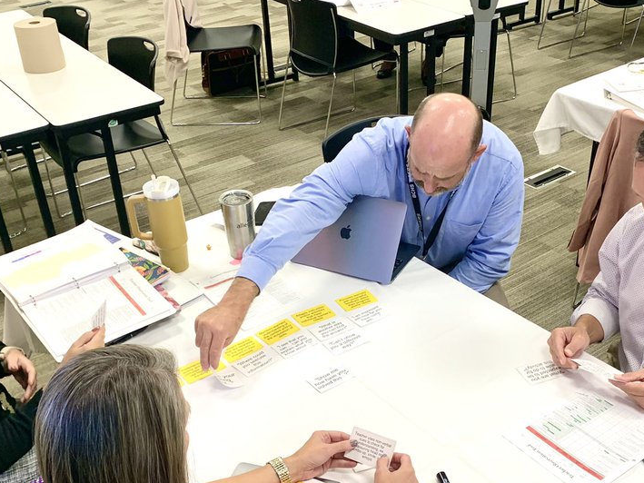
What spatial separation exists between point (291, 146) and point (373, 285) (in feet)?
9.69

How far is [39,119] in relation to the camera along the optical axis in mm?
3287

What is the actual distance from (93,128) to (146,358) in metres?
2.49

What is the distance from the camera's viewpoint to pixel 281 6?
7426mm

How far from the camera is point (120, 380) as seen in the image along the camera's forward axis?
3.36 ft

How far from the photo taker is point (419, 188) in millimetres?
2271

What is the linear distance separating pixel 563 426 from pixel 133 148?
2725mm

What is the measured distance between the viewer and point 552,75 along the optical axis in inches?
223

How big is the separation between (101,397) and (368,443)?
614mm

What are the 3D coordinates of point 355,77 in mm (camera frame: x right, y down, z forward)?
(266, -1265, 5913)

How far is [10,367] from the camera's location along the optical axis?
213 cm

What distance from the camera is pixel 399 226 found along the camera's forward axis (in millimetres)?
1944

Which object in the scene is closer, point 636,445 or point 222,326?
point 636,445

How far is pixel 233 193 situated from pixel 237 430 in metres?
0.78

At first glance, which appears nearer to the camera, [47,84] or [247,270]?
[247,270]

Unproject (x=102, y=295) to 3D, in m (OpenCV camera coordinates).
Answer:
(-0.58, 0.15, 1.99)

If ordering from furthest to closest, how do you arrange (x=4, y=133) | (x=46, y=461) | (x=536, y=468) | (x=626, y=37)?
1. (x=626, y=37)
2. (x=4, y=133)
3. (x=536, y=468)
4. (x=46, y=461)

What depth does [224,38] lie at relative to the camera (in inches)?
203

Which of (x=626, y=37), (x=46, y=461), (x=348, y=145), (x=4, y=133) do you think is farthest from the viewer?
(x=626, y=37)

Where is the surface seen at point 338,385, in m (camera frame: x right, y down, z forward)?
(0.04, 0.33, 1.67)

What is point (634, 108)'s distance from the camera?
315 cm

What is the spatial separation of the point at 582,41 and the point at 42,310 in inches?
221

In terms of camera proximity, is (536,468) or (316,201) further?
(316,201)
